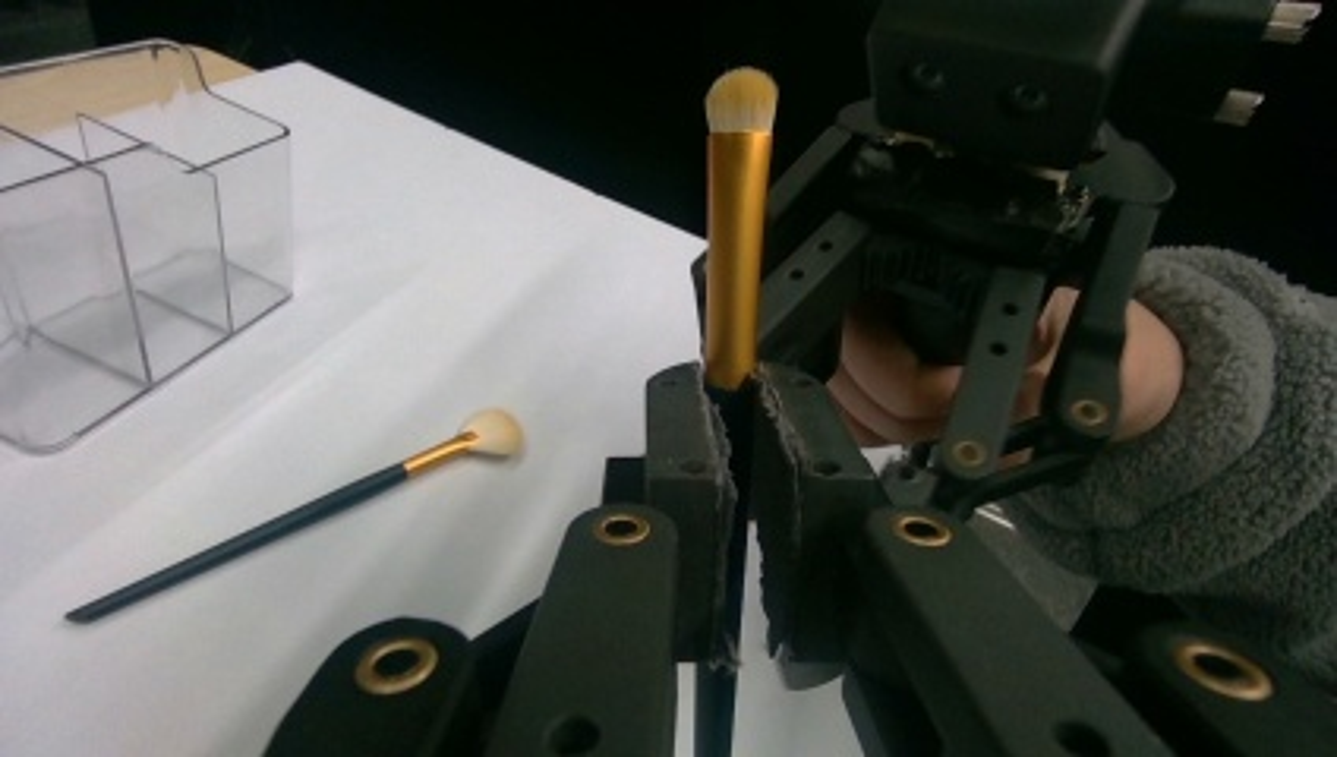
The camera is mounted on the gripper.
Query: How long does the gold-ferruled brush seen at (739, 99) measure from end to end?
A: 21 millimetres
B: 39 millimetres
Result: B
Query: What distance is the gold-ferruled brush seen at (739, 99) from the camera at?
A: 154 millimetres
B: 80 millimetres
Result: B
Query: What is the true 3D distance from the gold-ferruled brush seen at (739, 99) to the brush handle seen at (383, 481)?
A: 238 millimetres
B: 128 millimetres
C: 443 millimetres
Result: A
